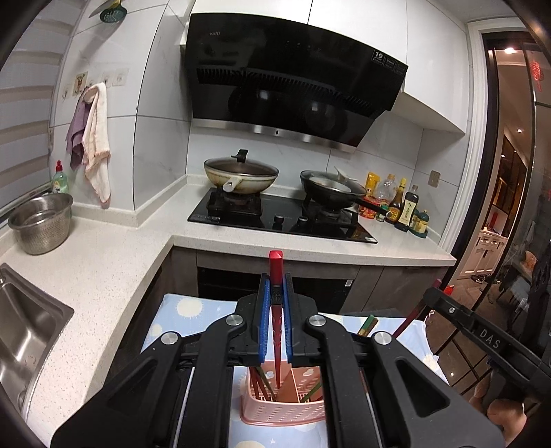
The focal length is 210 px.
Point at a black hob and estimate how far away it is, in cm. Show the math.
Pixel: (259, 212)
Endpoints: (198, 203), (358, 222)
Size in the image = sqrt((358 - 198)**2 + (222 - 203)**2) = 161 px
Actual size ~ 71.3 cm
Depth = focal length * actual size / size in the image = 210 * 71.3 / 161 = 93.0 cm
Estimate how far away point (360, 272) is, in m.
0.760
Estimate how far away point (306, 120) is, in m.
0.950
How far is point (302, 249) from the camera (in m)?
0.678
